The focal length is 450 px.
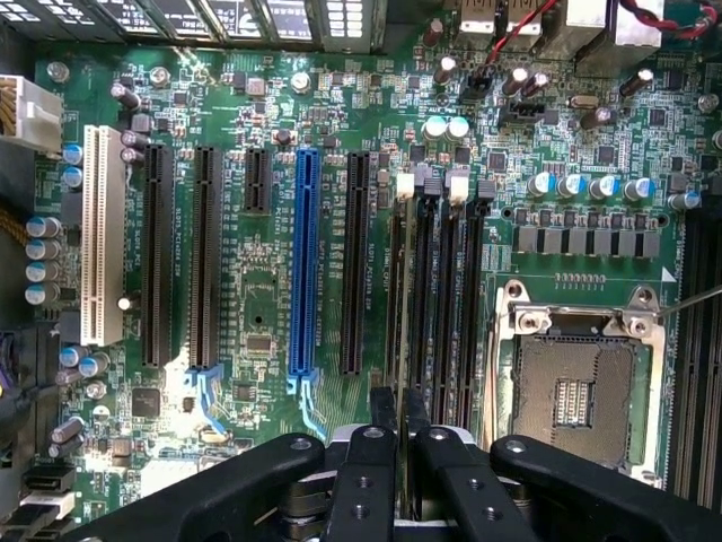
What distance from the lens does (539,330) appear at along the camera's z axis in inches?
7.30

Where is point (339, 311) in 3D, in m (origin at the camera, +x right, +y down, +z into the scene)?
(-0.009, 0.014, 0.186)

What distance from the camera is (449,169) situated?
184mm

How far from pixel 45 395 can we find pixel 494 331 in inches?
7.19

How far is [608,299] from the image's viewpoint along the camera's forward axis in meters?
0.187

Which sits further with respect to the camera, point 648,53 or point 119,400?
point 119,400

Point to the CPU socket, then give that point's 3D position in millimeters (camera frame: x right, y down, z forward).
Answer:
(575, 395), at (92, 51, 188)

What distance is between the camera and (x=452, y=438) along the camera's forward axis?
4.36 inches

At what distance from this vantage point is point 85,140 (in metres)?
0.167

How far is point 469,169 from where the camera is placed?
0.604 ft

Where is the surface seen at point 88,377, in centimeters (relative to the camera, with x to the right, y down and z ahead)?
(-11.5, 4.3, 18.6)

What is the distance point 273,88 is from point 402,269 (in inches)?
3.59

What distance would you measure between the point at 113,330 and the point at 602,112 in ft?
0.694

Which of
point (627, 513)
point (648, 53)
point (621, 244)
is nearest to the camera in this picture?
point (627, 513)

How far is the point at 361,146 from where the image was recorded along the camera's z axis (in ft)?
0.602

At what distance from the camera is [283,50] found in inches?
7.21

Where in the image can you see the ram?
[402,294]

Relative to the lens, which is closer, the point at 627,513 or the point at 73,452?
the point at 627,513

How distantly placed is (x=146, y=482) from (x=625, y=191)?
237 millimetres
